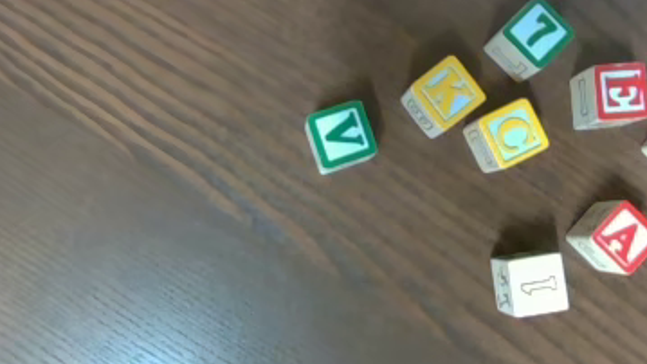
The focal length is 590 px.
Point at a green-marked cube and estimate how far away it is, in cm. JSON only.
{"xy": [341, 137], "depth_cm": 30.5}
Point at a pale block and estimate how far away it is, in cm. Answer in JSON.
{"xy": [528, 276], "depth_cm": 30.5}
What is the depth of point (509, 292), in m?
0.312
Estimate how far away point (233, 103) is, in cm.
33.5
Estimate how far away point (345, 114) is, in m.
0.306
